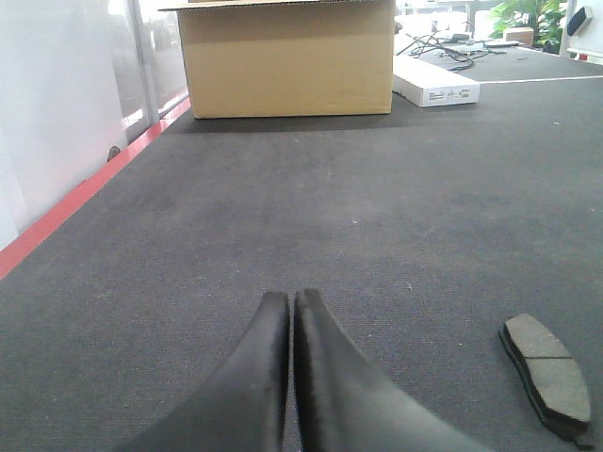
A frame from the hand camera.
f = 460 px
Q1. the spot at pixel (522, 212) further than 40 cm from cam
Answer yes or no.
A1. Yes.

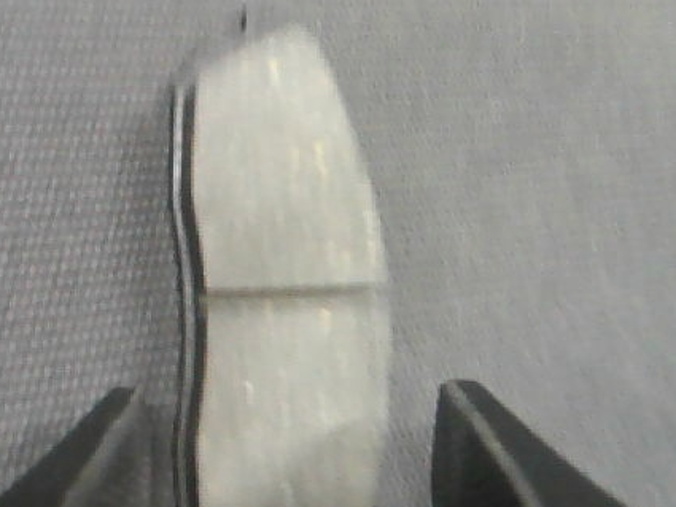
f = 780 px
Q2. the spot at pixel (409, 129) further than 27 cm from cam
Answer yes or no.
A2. No.

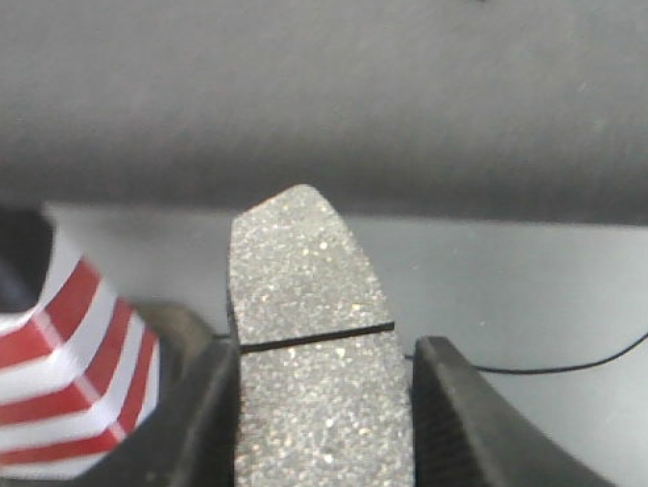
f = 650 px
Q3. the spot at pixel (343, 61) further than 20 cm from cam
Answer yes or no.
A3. Yes.

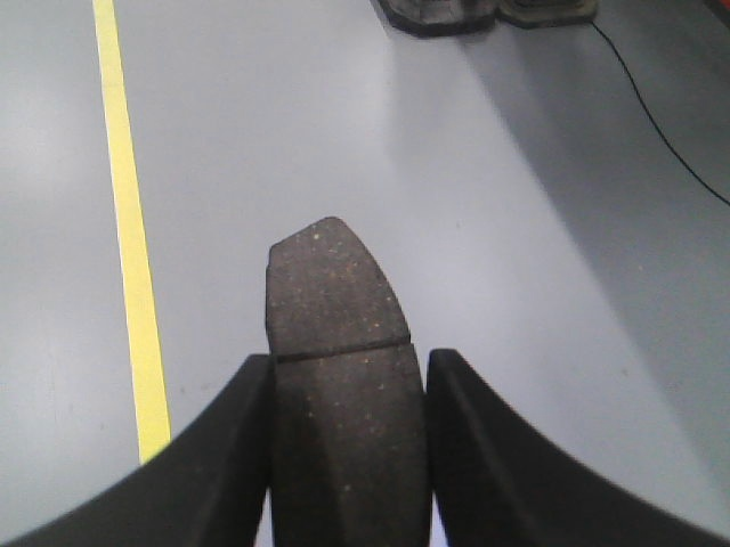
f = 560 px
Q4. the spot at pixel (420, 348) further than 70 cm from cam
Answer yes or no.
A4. Yes.

